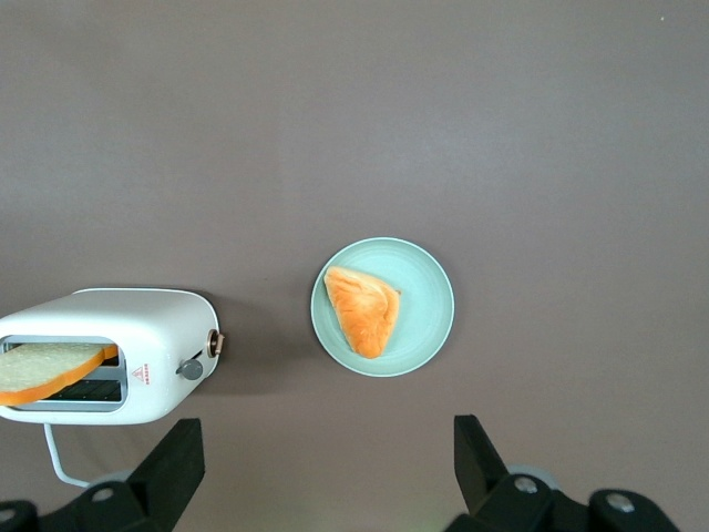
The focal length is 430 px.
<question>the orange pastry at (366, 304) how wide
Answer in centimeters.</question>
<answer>9.3 cm</answer>
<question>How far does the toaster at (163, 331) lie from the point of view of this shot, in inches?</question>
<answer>18.8 in</answer>
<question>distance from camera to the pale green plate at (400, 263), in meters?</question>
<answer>0.603 m</answer>
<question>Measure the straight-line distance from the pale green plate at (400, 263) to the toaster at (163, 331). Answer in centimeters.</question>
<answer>31.5 cm</answer>
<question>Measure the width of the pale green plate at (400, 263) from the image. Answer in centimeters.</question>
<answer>20.0 cm</answer>
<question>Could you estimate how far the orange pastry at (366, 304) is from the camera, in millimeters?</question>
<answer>581 mm</answer>
